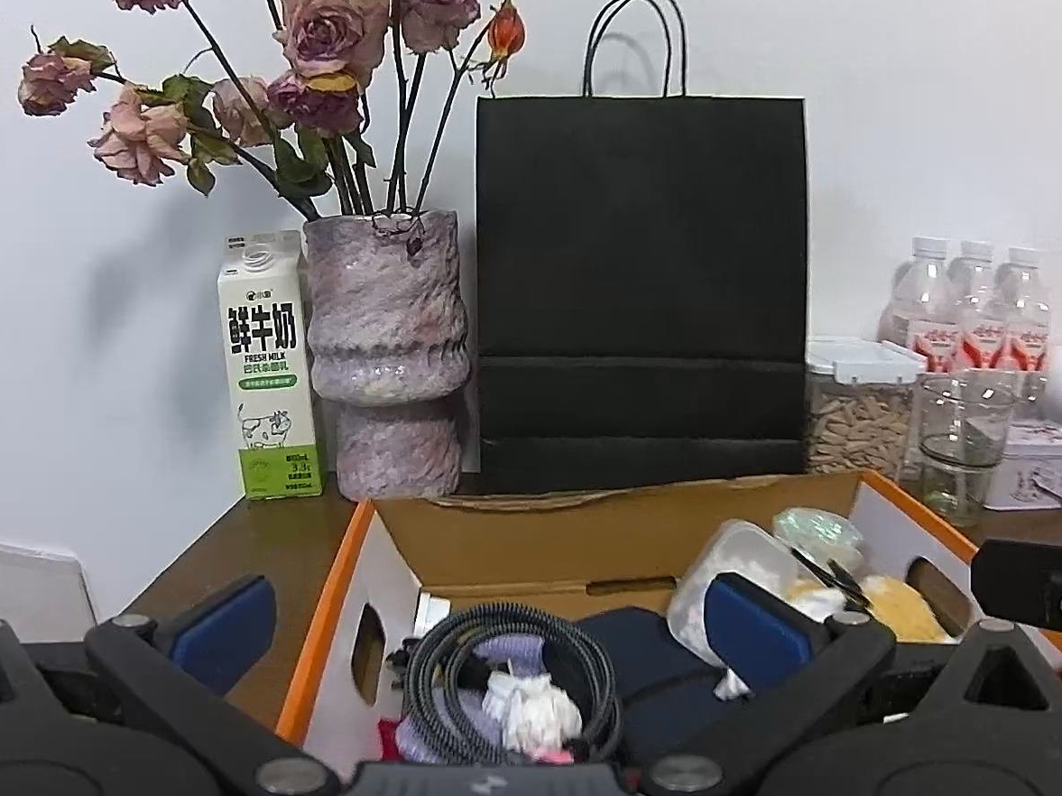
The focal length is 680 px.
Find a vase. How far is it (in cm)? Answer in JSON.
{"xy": [388, 315], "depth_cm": 50.1}
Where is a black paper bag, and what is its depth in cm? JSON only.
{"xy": [639, 230], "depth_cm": 47.9}
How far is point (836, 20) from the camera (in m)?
0.493
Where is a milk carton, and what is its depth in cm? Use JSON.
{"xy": [263, 319], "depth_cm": 54.5}
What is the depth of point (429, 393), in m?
0.523
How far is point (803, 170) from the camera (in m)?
0.433
